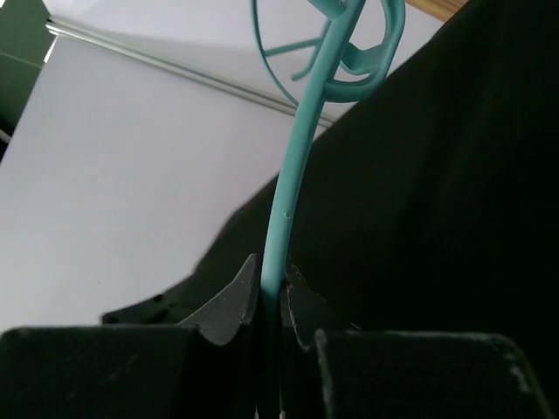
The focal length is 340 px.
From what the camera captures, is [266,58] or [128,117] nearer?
[266,58]

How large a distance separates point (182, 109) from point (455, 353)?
0.952 metres

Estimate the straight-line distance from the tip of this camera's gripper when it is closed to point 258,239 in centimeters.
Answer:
6.0

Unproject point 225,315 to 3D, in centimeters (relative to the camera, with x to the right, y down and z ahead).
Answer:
(-1.3, 2.4, 8.1)

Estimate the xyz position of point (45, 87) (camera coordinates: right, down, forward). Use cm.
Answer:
(-56.6, -30.2, 81.9)

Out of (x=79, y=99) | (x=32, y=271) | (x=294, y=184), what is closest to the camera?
(x=294, y=184)

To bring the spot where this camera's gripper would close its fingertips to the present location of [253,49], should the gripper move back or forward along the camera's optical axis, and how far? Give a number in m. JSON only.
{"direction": "forward", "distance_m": 0.623}

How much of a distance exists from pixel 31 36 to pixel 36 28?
0.177 feet

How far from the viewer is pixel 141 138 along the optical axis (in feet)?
2.834

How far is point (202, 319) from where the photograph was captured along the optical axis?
78 mm

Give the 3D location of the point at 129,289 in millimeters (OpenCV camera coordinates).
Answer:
(-358, 184, 813)

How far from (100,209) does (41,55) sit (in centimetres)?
192.1

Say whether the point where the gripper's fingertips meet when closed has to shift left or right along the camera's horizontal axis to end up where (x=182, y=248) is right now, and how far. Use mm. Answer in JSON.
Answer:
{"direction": "left", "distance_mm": 238}

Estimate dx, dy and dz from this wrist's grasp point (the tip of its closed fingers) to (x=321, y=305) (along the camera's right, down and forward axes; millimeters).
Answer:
(15, 4, -60)

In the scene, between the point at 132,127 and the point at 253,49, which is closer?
the point at 253,49

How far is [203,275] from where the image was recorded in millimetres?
224

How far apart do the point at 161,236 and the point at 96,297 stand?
0.201 meters

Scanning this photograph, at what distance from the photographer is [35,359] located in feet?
0.108

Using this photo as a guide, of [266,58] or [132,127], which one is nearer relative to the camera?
[266,58]

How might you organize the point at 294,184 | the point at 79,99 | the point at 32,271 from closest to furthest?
the point at 294,184 < the point at 32,271 < the point at 79,99

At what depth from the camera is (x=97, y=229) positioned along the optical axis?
81.1cm

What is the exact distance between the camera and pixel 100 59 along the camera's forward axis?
0.861 metres

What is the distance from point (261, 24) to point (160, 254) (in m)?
0.571

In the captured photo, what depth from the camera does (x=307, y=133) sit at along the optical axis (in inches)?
4.09

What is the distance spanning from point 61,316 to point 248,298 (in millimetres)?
860

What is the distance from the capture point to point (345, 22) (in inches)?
4.22

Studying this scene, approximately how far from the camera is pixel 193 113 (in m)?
0.905
